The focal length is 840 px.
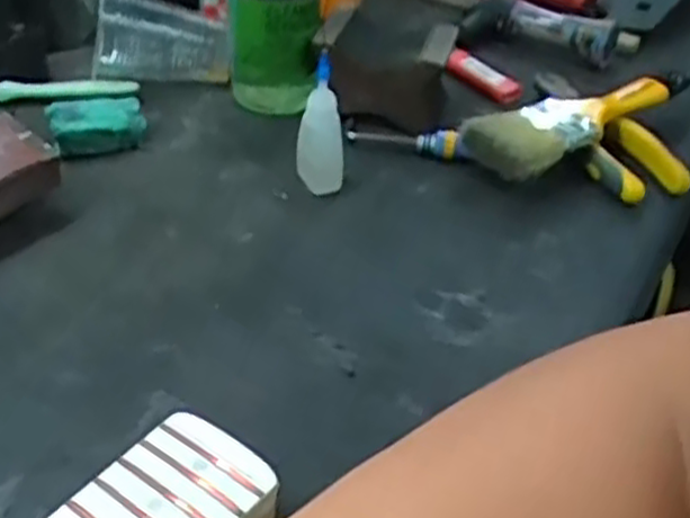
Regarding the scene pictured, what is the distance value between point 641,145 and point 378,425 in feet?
1.03

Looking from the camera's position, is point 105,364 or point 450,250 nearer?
point 105,364

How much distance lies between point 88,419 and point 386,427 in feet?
0.45

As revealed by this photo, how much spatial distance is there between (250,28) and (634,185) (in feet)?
0.90

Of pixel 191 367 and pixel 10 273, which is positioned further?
pixel 10 273

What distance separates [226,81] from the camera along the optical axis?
64.4 centimetres

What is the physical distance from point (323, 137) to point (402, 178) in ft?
0.24

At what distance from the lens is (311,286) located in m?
0.46

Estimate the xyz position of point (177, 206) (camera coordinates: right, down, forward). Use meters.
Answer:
(-0.101, -0.032, 0.502)

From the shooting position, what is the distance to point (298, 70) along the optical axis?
0.61 metres

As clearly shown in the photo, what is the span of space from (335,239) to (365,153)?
99 millimetres

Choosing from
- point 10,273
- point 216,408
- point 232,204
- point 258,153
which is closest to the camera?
point 216,408

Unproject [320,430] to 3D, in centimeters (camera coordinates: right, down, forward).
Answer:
(-1.1, 7.9, 38.5)

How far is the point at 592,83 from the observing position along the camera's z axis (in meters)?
0.68

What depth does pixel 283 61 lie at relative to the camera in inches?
23.76

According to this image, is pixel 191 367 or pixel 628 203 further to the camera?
pixel 628 203

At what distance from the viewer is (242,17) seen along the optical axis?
0.58 metres

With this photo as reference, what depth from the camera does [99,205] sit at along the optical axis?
19.79 inches

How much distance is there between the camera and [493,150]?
53.8 cm

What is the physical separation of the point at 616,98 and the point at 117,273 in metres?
0.37

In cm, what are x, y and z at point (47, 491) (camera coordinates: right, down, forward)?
(-12.6, 9.9, 35.0)

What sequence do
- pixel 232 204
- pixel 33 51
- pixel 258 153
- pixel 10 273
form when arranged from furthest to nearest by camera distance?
pixel 33 51, pixel 258 153, pixel 232 204, pixel 10 273

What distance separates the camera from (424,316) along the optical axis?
0.45 meters
